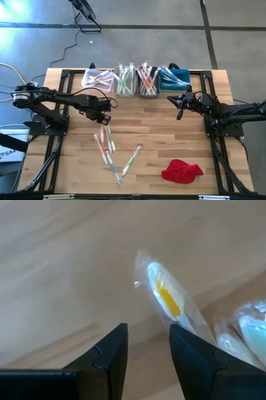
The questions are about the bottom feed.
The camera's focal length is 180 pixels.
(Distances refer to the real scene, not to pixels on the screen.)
* **d(point (67, 219), point (88, 215)):** 1 centimetre.
* **viewer distance to the orange-headed brush at (166, 297):** 11 centimetres.
* **distance from camera to the green-headed brush at (261, 331):** 11 centimetres.
